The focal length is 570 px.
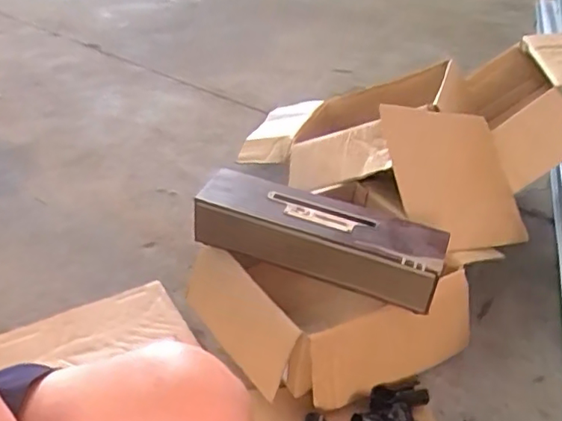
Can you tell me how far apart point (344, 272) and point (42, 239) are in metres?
0.66

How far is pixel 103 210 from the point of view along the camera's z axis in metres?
1.27

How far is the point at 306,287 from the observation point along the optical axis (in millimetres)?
920

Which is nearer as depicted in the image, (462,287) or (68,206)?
(462,287)

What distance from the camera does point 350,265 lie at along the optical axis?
84.7cm

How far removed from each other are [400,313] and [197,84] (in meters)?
1.48

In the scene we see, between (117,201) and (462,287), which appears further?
(117,201)

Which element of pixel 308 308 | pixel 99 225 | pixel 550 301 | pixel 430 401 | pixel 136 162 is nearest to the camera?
pixel 430 401

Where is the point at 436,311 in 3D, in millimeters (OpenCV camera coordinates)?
(239, 156, 883)

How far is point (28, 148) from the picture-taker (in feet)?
4.92

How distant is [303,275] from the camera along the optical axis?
2.936ft

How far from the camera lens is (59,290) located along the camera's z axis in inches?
40.27

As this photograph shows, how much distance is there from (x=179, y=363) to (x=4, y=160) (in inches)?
50.10

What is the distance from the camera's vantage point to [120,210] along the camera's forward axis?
1252 mm

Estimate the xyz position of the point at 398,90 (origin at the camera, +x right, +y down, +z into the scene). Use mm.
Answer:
(308, -314, 1495)

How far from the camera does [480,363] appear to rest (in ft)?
3.19

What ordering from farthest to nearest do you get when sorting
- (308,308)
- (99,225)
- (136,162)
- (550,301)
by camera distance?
(136,162)
(99,225)
(550,301)
(308,308)

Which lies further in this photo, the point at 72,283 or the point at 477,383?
the point at 72,283

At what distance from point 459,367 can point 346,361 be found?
240mm

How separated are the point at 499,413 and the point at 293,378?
32.9 centimetres

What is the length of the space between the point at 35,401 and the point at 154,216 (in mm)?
867

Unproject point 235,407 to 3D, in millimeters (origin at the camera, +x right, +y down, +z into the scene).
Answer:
(-29, 128, 371)

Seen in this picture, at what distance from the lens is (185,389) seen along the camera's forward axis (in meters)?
0.37
